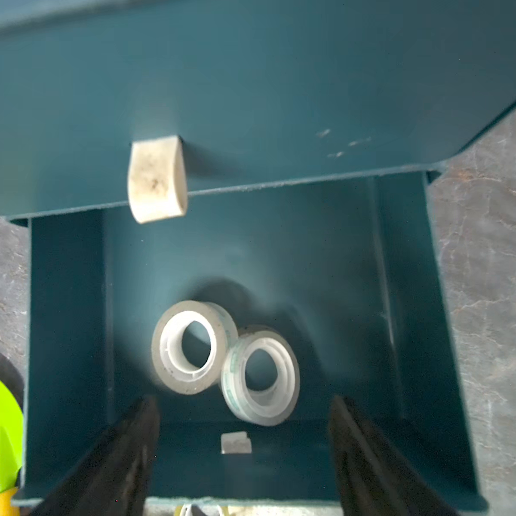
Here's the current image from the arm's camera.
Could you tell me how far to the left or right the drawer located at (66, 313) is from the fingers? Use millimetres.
97 mm left.

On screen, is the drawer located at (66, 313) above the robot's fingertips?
Yes.

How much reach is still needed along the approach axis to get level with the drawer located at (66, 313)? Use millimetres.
Around 66 mm.

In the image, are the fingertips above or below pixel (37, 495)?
Above.

